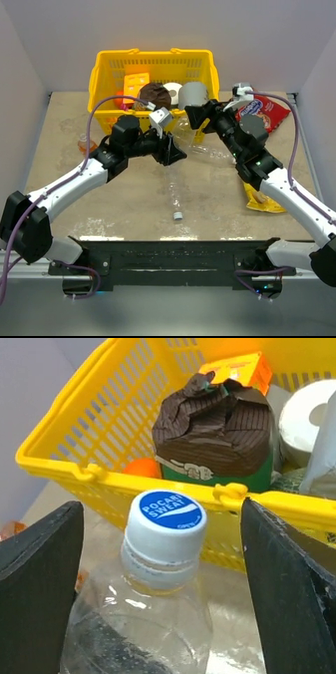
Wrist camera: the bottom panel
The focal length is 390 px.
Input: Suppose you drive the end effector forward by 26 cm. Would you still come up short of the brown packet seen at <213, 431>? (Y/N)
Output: N.
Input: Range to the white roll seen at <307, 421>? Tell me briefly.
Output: Looks like 47.1 cm.
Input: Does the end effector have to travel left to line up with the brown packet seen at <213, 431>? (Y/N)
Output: N.
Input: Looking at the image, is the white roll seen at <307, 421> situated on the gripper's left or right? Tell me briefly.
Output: Should be right.
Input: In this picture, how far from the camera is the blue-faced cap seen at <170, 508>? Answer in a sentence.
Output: The depth is 14.7 cm.
